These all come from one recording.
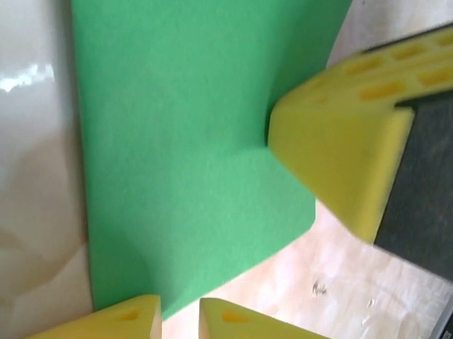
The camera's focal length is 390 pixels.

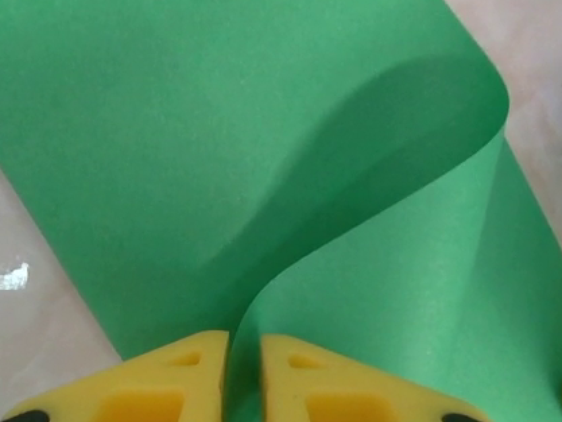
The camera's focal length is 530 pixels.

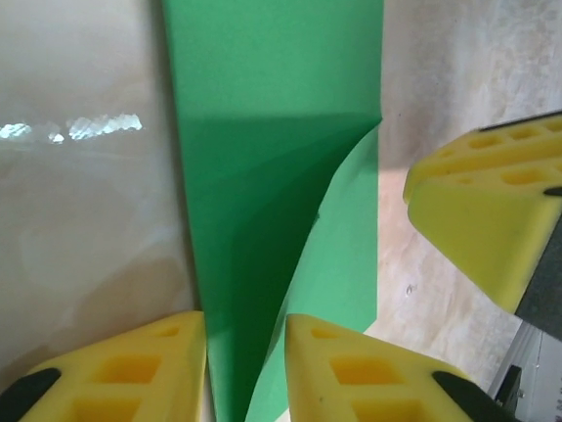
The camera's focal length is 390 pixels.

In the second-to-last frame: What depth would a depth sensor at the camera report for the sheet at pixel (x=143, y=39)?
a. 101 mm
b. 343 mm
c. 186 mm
a

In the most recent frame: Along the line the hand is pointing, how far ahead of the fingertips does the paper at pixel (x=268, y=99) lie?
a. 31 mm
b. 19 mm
a

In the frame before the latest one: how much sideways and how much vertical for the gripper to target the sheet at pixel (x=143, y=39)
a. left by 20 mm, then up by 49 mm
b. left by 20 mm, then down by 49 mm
a

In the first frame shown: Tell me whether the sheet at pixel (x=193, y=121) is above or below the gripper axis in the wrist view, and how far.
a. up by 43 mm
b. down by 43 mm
a

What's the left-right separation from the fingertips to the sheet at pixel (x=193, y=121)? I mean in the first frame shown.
right by 3 mm

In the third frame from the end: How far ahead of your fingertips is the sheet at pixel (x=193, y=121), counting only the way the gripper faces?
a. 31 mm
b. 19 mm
b

